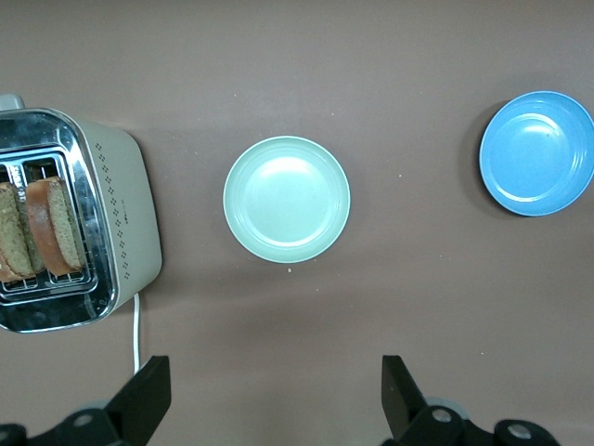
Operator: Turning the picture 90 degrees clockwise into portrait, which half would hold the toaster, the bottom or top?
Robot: top
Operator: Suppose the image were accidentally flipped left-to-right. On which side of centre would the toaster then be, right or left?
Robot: right
